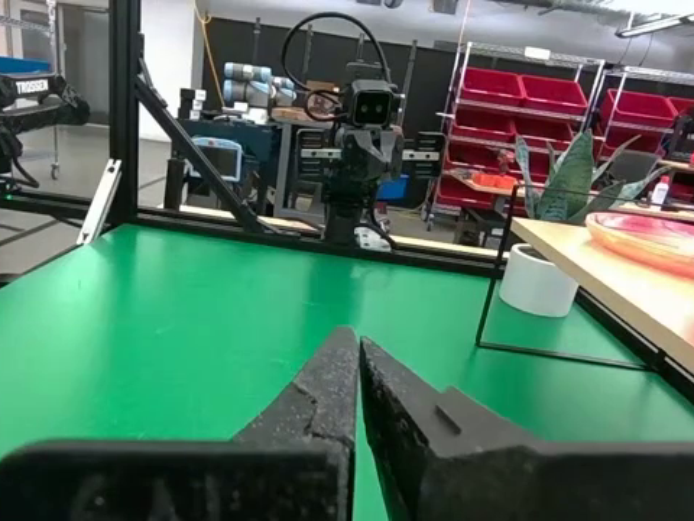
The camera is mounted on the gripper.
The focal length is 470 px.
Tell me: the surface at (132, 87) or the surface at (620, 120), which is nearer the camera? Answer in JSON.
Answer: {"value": "surface at (132, 87)"}
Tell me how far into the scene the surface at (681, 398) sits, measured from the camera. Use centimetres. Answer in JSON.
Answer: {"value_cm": 49.1}
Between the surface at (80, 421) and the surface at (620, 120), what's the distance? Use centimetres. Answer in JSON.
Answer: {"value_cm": 445.8}
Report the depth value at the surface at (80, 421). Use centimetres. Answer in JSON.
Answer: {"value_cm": 30.7}
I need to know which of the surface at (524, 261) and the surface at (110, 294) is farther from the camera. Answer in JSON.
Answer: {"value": "surface at (524, 261)"}
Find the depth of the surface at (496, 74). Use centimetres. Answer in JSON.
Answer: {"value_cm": 374.9}
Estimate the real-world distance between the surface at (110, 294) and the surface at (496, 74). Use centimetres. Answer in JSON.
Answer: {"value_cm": 384.4}
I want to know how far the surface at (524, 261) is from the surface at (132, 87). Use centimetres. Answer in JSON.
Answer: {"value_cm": 60.2}
